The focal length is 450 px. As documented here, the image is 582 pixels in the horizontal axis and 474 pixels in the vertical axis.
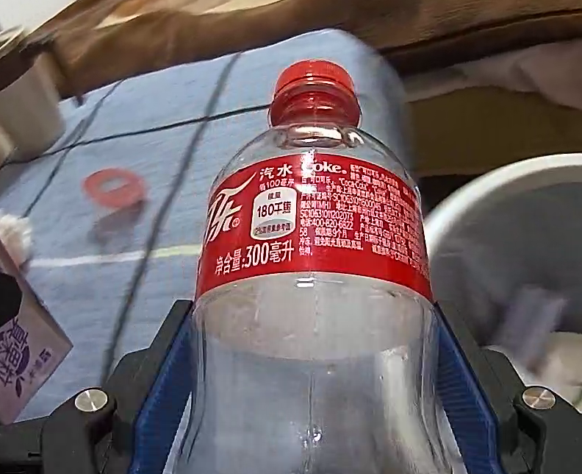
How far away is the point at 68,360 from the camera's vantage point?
0.816 ft

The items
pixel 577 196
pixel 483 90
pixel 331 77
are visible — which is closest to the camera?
pixel 331 77

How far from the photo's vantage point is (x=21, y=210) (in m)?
0.379

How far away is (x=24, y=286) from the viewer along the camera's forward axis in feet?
0.490

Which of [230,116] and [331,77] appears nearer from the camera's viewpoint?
[331,77]

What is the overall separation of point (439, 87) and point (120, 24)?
0.556 m

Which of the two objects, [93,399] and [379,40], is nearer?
[93,399]

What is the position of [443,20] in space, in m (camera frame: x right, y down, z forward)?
(0.193, -0.272, 0.506)

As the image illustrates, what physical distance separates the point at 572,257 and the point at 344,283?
250mm

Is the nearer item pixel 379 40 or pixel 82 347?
pixel 82 347

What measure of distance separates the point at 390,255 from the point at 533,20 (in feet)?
1.720

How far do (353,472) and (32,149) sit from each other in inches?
19.91

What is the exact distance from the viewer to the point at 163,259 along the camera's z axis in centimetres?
28.4

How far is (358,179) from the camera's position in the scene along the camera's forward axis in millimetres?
109

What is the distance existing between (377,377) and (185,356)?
0.146ft

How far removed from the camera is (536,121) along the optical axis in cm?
54.5

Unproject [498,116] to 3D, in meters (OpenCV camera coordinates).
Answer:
(0.285, -0.161, 0.560)

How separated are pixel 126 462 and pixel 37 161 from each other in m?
0.465

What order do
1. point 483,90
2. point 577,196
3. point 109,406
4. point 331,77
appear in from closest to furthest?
1. point 109,406
2. point 331,77
3. point 577,196
4. point 483,90

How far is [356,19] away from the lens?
21.79 inches

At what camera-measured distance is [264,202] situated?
106mm

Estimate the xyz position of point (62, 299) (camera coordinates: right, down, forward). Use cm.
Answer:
(-15.8, 4.5, 28.5)

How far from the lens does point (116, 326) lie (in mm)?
257
